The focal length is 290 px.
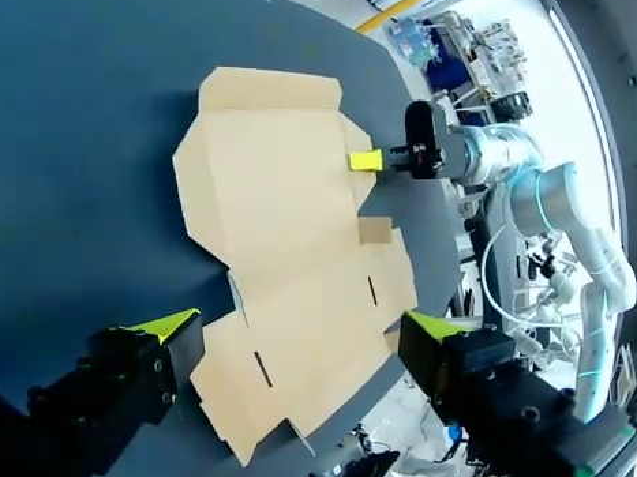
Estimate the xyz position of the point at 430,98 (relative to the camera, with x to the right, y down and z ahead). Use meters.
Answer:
(1.585, -1.897, 3.442)

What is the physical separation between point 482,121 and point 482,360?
4.469m

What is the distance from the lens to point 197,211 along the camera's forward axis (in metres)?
0.227

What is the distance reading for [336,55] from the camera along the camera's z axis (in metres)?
0.453

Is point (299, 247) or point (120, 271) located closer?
point (120, 271)

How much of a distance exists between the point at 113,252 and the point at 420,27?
13.161ft

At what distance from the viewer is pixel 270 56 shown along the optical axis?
0.332 metres

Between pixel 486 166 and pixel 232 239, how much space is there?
14.62 inches

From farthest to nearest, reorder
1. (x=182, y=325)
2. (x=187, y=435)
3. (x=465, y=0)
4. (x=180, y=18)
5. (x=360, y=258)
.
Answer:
(x=465, y=0) → (x=360, y=258) → (x=180, y=18) → (x=187, y=435) → (x=182, y=325)

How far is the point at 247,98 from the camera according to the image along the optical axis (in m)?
0.275

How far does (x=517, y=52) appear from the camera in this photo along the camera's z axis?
2891mm

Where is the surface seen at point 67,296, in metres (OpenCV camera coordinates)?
(-0.180, 0.048, 0.147)

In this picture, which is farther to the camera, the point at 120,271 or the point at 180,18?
the point at 180,18

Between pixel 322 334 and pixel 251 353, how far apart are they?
96mm

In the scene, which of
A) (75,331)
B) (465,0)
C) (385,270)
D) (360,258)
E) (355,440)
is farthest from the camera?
(465,0)

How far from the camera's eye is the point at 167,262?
0.696 ft

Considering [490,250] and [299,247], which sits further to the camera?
[490,250]

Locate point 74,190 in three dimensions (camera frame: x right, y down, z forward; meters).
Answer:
(-0.186, -0.032, 0.159)

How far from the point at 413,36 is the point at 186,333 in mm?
3878

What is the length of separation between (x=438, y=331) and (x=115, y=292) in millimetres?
213

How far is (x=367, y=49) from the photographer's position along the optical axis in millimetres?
562

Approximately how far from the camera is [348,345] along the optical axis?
350 mm

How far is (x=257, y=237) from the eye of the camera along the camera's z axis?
10.92 inches
